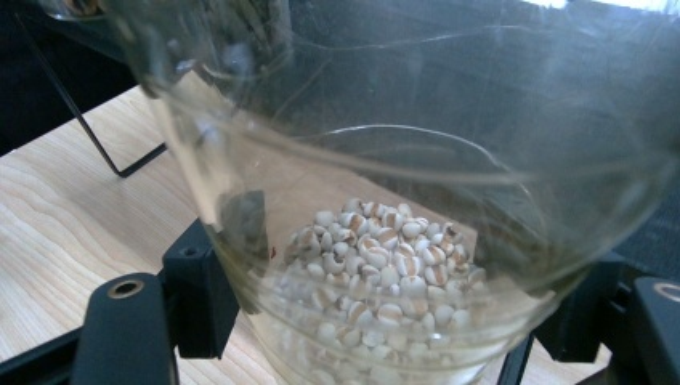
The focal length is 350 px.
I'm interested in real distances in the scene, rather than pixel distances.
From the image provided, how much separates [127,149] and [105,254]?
0.162 m

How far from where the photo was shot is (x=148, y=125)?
49.1 centimetres

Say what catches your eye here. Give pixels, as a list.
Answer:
- jar (385, 199)

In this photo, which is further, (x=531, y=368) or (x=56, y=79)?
(x=56, y=79)

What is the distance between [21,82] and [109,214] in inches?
37.96

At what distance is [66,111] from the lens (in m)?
1.122

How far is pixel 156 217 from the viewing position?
387 millimetres

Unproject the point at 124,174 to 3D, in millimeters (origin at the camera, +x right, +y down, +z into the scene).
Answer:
(-263, -22, 424)

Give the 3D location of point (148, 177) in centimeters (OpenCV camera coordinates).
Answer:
(-23.4, -1.8, 42.6)

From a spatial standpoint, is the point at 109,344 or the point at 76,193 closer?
the point at 109,344

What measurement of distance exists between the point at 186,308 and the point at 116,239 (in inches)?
14.13

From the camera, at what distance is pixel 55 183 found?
417mm

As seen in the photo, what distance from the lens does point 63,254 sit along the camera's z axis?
0.355 m

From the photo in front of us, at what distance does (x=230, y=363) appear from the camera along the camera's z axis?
0.289 m

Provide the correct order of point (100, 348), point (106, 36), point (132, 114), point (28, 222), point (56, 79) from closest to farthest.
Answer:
point (100, 348) → point (106, 36) → point (56, 79) → point (28, 222) → point (132, 114)

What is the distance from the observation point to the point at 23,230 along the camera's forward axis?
37.4 centimetres

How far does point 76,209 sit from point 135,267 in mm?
119

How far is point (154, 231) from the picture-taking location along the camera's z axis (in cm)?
37.4
